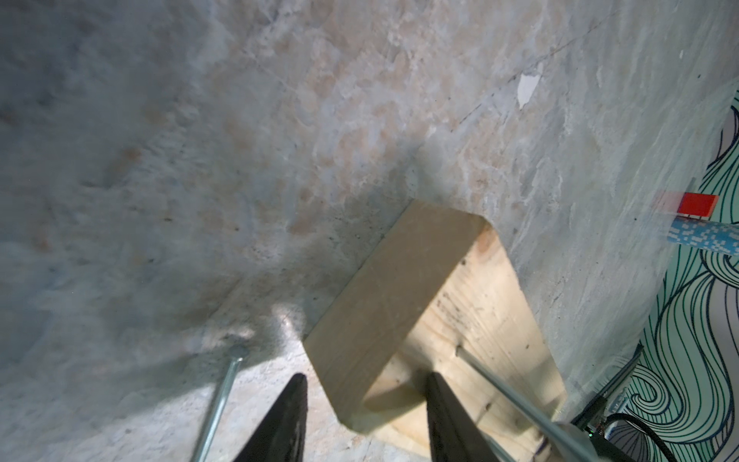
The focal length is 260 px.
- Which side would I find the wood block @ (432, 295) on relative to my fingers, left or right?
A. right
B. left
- A
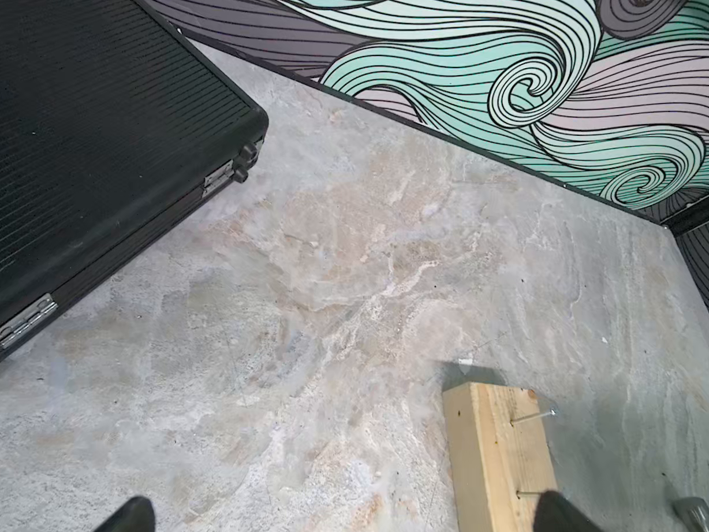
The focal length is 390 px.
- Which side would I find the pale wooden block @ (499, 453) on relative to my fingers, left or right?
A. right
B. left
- A
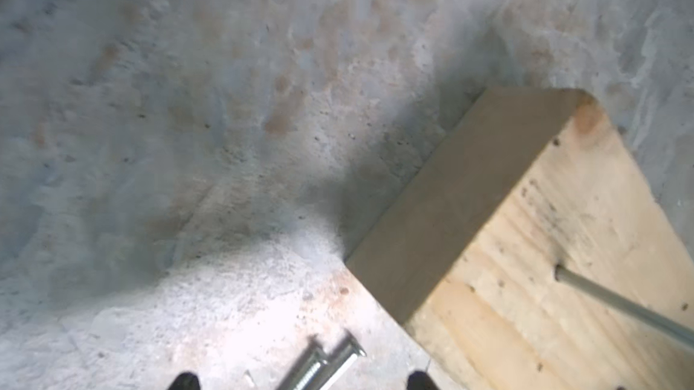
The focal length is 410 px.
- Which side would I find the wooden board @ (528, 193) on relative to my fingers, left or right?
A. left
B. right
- B
